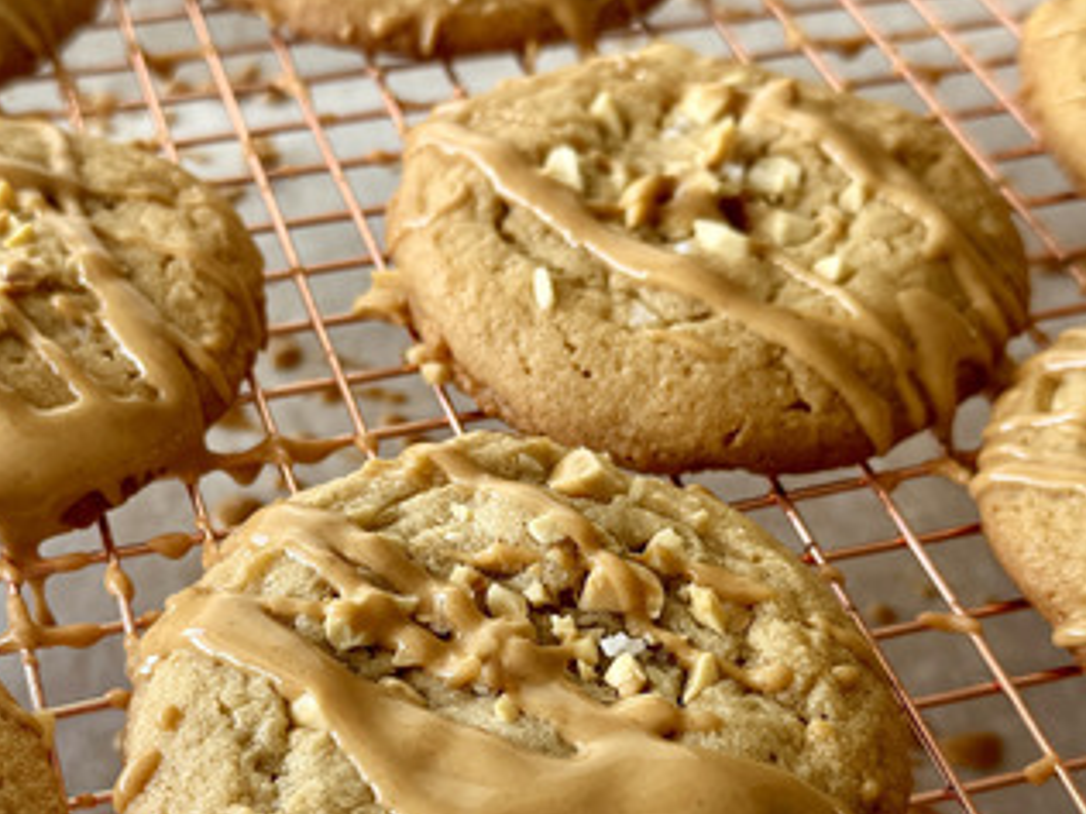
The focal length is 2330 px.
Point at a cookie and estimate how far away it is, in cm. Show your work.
Pixel: (510, 774)
Opposite edges: (125, 774), (902, 774)
Size in the image = 902 − 125 = 777 px
True size ≈ 8.3 cm
Depth = focal length × true size / size in the image = 2330 × 8.3 / 777 = 24.9 cm
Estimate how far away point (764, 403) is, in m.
0.303
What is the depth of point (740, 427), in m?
0.304
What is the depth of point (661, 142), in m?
0.337
